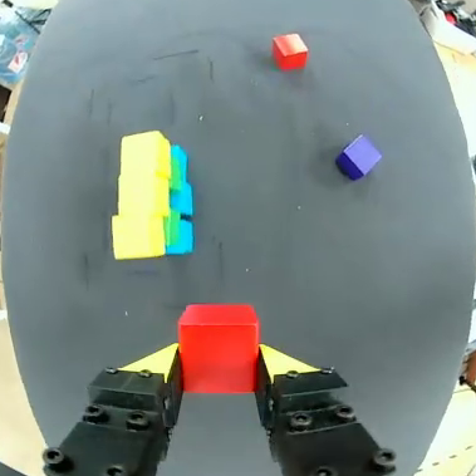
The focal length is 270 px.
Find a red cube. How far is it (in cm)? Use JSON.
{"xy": [217, 334], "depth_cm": 10.6}
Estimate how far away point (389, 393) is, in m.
0.236
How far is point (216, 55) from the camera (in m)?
0.259
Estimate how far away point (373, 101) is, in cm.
23.1
